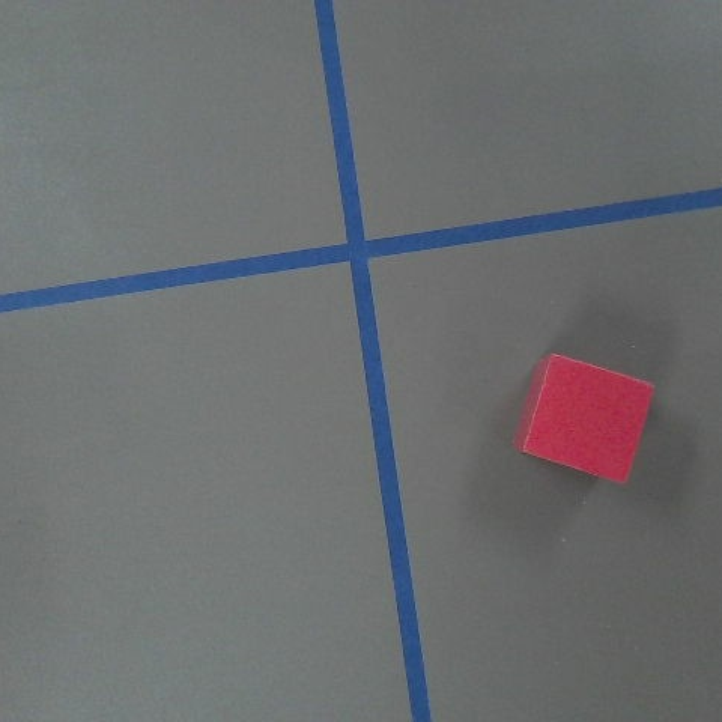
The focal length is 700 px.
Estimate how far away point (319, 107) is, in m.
0.397
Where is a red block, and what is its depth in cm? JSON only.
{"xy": [584, 412], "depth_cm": 33.3}
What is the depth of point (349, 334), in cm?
39.0
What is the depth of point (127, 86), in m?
0.402
